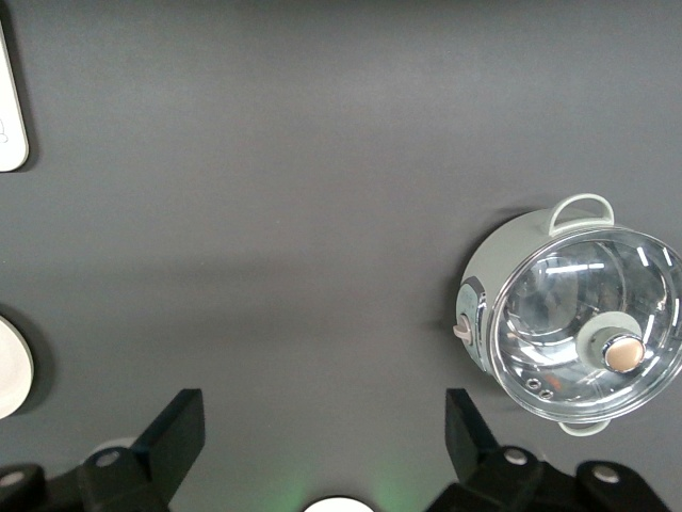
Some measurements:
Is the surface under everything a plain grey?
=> Yes, the surface is plain grey.
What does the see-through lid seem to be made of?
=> Clear glass
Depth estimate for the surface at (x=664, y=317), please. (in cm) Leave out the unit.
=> 47.0
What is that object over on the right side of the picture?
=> An electric cooking pot
